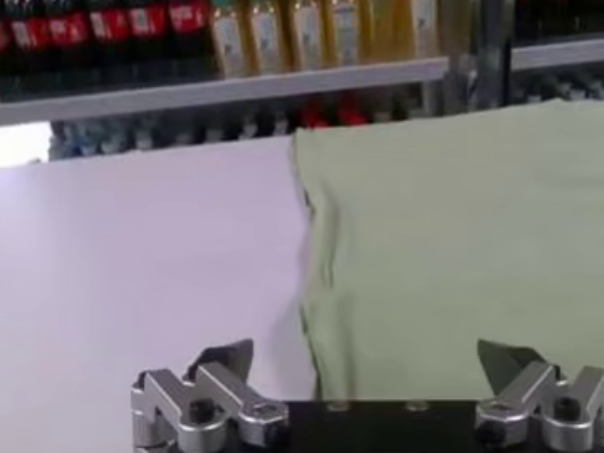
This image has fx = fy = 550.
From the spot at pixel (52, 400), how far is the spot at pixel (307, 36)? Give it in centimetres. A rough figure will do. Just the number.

87

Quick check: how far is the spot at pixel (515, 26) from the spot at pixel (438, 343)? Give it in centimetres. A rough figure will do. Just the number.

93

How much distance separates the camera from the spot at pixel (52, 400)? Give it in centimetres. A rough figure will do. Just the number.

28

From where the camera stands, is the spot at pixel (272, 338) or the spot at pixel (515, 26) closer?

spot at pixel (272, 338)

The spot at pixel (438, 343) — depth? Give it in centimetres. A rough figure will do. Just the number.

29

